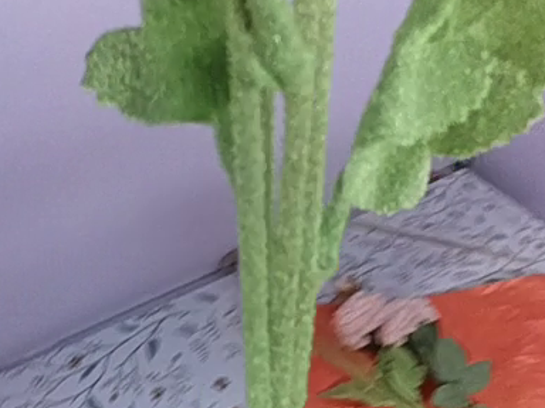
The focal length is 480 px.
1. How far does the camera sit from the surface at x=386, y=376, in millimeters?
Roughly 499 millimeters
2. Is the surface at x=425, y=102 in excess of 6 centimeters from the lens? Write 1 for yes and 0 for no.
1
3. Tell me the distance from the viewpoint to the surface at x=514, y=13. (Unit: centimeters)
Roughly 7 centimeters
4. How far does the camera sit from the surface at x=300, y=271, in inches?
Roughly 3 inches
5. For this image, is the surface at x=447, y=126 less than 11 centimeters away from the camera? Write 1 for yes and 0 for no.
1
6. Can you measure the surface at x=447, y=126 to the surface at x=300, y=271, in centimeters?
Roughly 4 centimeters
